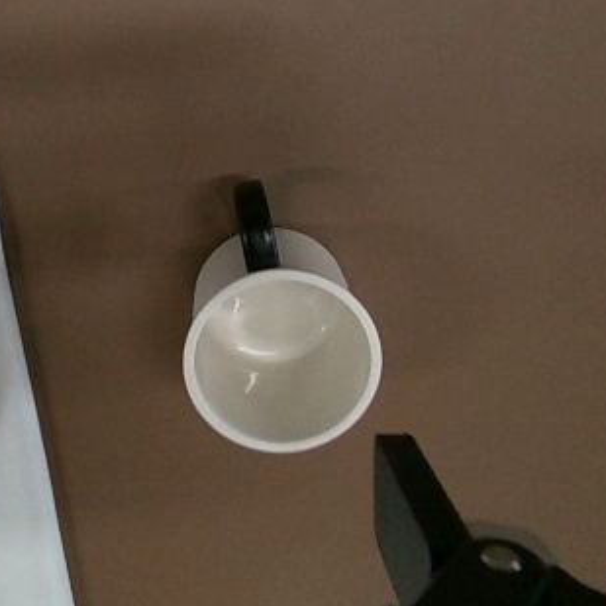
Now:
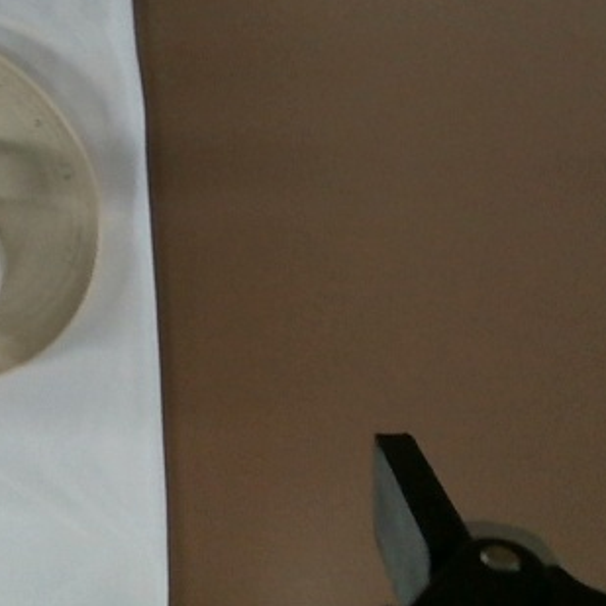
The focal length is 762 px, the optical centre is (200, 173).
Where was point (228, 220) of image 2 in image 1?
[97, 323]
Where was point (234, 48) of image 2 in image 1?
[78, 152]
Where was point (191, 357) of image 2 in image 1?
[81, 466]
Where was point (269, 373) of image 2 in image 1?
[163, 475]
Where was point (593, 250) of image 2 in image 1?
[465, 315]
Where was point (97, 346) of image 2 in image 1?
out of view
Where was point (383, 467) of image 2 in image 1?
on the gripper
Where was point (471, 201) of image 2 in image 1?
hidden
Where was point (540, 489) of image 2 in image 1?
hidden
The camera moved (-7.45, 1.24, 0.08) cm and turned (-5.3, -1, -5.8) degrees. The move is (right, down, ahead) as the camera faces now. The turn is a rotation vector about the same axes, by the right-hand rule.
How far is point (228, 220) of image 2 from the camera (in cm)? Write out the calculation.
Match in image 1: (97, 323)
Lens distortion: small
Corrected for the turn = (97, 323) rotated by (5.3, 1, 5.8) degrees = (101, 240)
Shift in x = 101 - 228 = -127 px
Pixels from centre = 101 - 200 = -99 px
Depth = (focal length * move right - pixels from centre * move ahead) / shift = (762 * (-7.45) - (-99) * 0.08) / (-127) = (-5676.9 - (-7.92)) / (-127) = -5668.98 / (-127) = 44.6 cm
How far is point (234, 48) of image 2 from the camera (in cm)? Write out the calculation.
Match in image 1: (78, 152)
Lens distortion: small
Corrected for the turn = (78, 152) rotated by (5.3, 1, 5.8) degrees = (97, 70)
Shift in x = 97 - 234 = -137 px
Pixels from centre = 97 - 200 = -103 px
Depth = (focal length * move right - pixels from centre * move ahead) / shift = (762 * (-7.45) - (-103) * 0.08) / (-137) = (-5676.9 - (-8.24)) / (-137) = -5668.66 / (-137) = 41.4 cm
